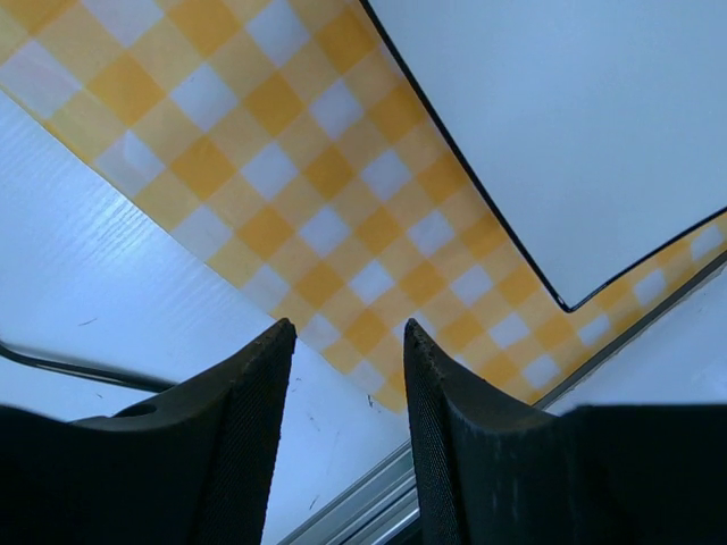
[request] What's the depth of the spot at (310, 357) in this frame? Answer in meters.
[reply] 0.325 meters
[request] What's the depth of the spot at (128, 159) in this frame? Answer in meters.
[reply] 0.234 meters
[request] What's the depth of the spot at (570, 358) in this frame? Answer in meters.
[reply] 0.365 meters
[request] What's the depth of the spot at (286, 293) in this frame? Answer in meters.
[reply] 0.290 meters
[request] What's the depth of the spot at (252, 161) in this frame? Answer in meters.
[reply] 0.255 meters
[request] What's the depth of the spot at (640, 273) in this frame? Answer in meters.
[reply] 0.349 meters
